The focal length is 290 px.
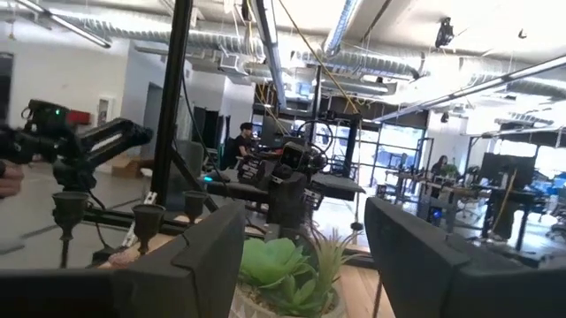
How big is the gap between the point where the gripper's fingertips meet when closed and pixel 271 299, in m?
0.218

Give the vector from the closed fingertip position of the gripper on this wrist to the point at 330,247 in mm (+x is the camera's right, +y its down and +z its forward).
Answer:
(48, 84, 229)

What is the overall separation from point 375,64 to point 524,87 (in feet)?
7.215

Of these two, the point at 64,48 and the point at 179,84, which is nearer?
the point at 179,84

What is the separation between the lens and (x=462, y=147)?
4942mm

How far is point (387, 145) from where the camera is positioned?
5142 millimetres

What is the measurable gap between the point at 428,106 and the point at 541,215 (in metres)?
2.369

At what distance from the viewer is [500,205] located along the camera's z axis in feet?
12.691

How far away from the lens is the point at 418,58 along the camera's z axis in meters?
4.151

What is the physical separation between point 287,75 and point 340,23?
5.697 ft

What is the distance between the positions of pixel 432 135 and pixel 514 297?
5.745 meters

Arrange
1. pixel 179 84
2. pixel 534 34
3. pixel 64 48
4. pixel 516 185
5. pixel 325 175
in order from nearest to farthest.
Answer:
1. pixel 179 84
2. pixel 325 175
3. pixel 534 34
4. pixel 516 185
5. pixel 64 48

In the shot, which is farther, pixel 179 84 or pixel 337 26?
pixel 337 26

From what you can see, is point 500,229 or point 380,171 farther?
point 380,171

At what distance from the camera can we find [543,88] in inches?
161.00

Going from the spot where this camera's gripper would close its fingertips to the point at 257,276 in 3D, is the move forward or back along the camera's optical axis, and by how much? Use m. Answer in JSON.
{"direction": "forward", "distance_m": 0.194}

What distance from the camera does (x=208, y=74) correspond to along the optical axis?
5.448 m

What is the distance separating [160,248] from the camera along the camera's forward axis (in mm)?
66

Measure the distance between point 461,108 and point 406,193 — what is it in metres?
1.810

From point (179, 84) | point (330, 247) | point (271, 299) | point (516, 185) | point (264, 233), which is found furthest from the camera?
point (516, 185)

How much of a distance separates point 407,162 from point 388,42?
6.821 feet

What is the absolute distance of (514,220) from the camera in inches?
153.30

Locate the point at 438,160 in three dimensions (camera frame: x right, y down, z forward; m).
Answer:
(2.777, -0.006, 5.024)

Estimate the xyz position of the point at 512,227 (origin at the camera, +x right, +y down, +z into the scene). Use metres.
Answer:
(3.167, 0.912, 3.875)

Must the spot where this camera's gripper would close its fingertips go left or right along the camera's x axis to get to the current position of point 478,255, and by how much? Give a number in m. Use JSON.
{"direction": "right", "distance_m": 0.034}

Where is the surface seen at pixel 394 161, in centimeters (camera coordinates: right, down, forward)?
(203.8, 1.0, 510.1)

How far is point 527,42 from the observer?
359.7 cm
